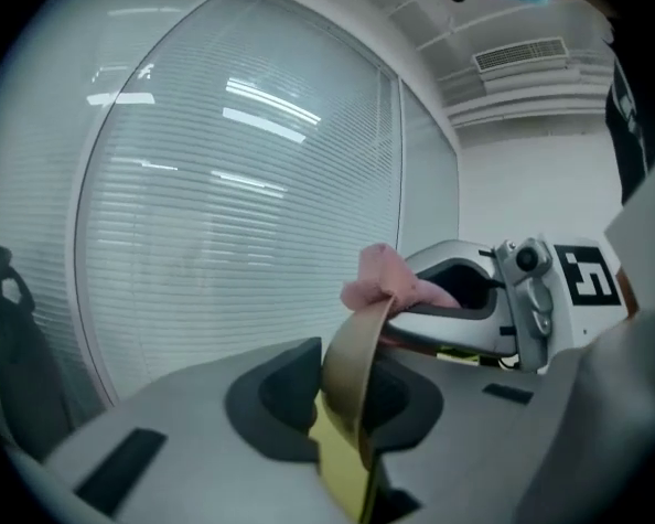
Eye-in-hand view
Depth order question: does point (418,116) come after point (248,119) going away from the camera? yes
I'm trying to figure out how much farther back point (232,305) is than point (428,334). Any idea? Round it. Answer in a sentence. My estimate is 12in.
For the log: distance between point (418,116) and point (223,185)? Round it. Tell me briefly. Close to 50in.
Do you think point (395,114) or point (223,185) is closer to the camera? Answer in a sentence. I'd say point (223,185).
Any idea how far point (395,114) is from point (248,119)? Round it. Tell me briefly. 32in
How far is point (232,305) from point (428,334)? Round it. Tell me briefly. Roughly 17in.
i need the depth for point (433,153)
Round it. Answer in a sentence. I'd say 37in.
